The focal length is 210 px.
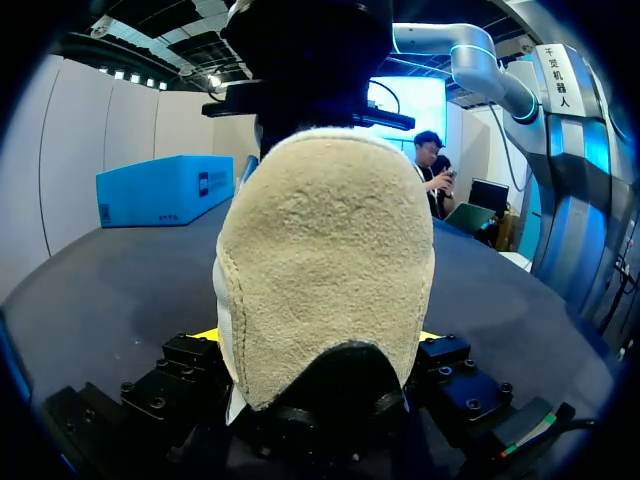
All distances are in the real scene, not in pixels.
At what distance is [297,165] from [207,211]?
1.652ft

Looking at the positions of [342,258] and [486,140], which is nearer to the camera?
[342,258]

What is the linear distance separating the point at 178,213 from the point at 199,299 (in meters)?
0.272

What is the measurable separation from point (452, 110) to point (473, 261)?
2.565 meters

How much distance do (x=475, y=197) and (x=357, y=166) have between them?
2837 mm

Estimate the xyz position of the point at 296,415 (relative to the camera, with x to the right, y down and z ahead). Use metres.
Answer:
(-0.006, 0.046, 0.043)

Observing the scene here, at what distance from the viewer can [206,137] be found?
7.091ft

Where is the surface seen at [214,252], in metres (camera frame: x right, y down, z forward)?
(-0.140, 0.010, 0.263)

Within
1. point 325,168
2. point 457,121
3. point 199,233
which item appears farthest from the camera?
point 457,121

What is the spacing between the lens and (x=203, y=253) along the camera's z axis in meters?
0.257

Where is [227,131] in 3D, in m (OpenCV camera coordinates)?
(-1.139, -1.425, 2.209)

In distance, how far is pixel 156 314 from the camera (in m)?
0.137

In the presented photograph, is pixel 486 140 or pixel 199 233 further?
pixel 486 140

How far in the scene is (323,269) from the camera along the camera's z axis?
0.171 ft

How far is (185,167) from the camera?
13.09 inches

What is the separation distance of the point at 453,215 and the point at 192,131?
2.780 metres

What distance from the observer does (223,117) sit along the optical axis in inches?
83.99

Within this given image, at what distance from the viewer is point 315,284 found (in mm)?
52

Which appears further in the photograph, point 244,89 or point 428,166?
point 428,166

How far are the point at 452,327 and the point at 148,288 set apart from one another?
29.9cm

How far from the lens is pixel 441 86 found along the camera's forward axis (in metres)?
1.208

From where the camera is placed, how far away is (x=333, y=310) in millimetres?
52

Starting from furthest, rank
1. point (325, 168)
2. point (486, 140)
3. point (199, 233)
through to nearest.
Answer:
point (486, 140) > point (199, 233) > point (325, 168)
